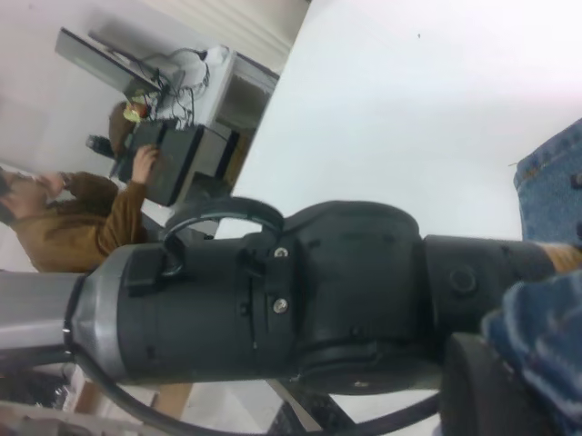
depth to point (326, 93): 81 cm.
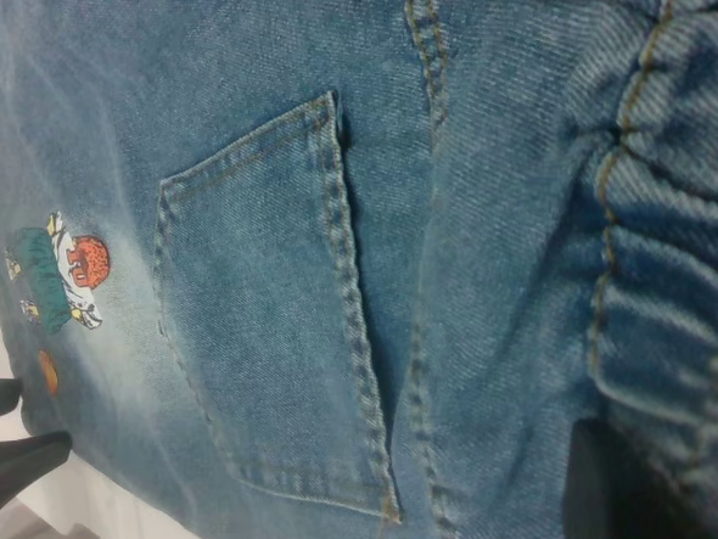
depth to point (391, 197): 19 cm.
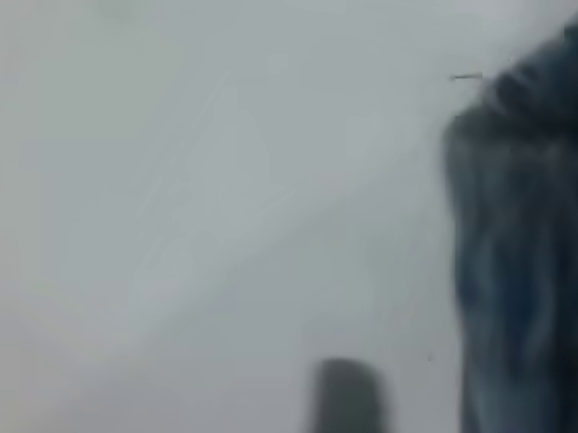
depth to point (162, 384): 31 cm.
